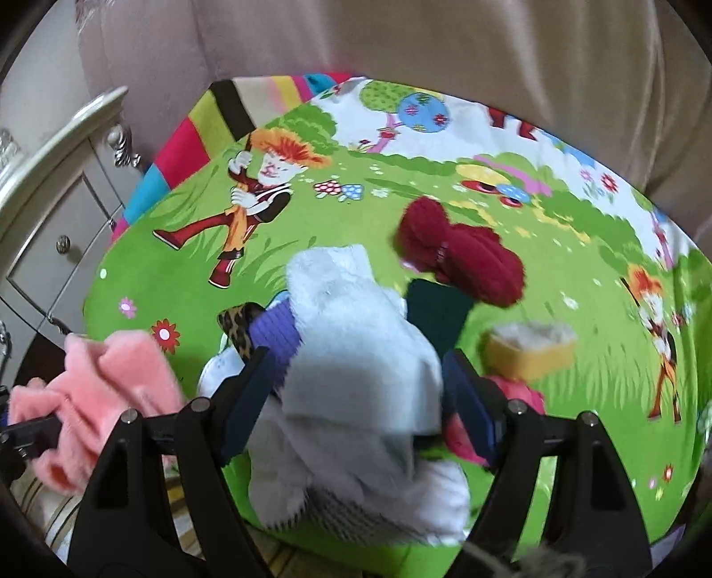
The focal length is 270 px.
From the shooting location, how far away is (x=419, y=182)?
34.3cm

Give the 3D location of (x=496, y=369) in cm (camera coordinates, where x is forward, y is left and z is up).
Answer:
(17.6, -10.1, -6.9)

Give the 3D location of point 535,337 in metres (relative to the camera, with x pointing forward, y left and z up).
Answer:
(0.158, -0.121, -0.042)

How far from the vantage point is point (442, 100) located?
415 mm

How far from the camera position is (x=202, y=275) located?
24.6 centimetres

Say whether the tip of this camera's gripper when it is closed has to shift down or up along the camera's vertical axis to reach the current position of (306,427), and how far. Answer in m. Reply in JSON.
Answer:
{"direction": "down", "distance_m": 0.044}

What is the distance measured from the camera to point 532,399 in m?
0.143

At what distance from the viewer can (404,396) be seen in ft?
0.417

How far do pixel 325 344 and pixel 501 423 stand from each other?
0.095 m

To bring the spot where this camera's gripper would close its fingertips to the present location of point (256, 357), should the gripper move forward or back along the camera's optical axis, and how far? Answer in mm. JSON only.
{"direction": "back", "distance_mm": 27}

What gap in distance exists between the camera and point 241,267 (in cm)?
25.3

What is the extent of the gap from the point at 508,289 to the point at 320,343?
0.525 feet

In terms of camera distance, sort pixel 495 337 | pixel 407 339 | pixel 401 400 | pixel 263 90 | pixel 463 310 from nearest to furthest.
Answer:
pixel 401 400
pixel 407 339
pixel 495 337
pixel 463 310
pixel 263 90

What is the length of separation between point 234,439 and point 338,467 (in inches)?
3.26

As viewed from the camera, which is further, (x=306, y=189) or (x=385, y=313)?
(x=306, y=189)

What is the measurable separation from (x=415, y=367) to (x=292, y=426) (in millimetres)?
74

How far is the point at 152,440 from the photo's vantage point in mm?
55

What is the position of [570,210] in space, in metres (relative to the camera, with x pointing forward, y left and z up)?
(0.335, -0.337, 0.108)

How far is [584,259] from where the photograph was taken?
0.891 ft

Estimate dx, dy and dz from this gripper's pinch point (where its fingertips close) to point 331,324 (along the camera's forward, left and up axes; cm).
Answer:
(1.5, 1.6, 1.1)

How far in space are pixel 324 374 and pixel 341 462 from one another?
0.175 feet

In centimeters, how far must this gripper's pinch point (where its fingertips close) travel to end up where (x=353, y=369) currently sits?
1.1

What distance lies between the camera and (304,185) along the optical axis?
0.335 meters

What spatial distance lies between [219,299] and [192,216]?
0.386 ft

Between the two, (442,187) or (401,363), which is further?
(442,187)

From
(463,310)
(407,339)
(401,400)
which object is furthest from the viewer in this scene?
(463,310)

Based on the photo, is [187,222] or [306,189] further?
[306,189]
